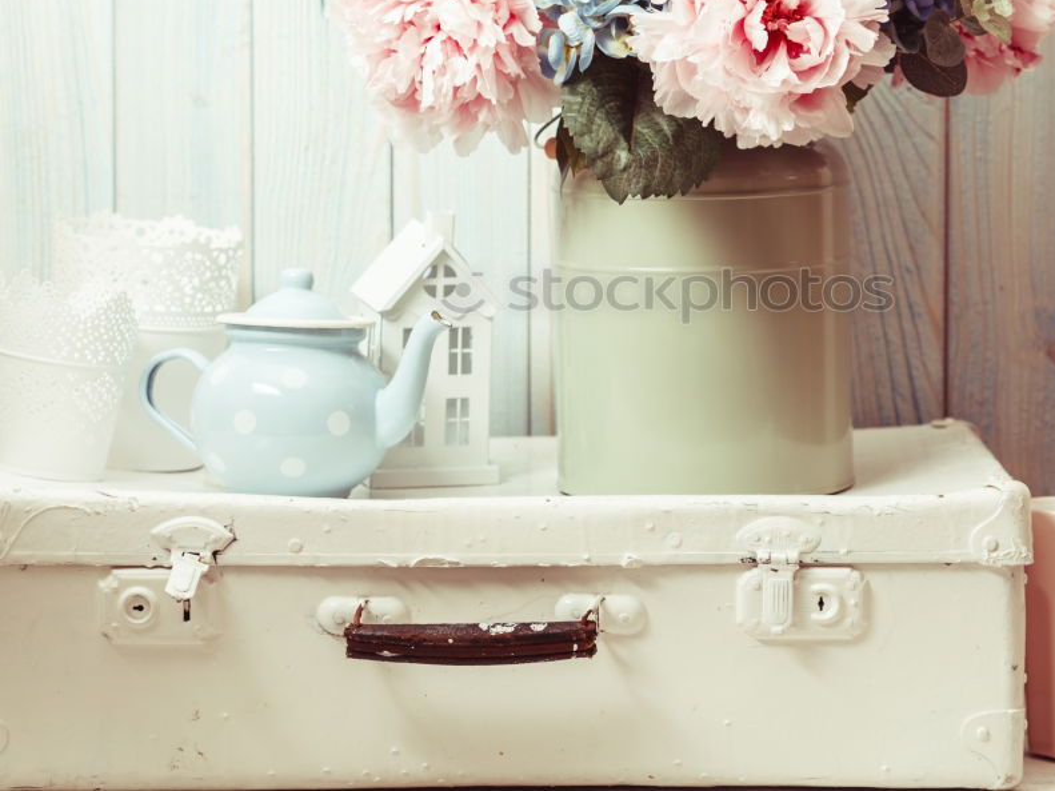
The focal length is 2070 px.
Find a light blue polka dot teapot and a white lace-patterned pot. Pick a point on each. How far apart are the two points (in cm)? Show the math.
Light blue polka dot teapot: pixel (296, 396), depth: about 99.8 cm
White lace-patterned pot: pixel (164, 312), depth: about 109.9 cm
Gap across the image: about 9.7 cm
Depth gap = 109.9 - 99.8 = 10.1 cm
Distance = sqrt(gap across the image^2 + depth gap^2) = sqrt(9.7^2 + 10.1^2) = 14.0 cm
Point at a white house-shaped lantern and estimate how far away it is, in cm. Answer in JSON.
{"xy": [451, 360], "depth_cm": 109.4}
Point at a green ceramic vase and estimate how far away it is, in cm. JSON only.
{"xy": [707, 332], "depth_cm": 101.1}
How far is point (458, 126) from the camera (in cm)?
98.7
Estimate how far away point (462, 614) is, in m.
0.982
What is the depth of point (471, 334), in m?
1.093
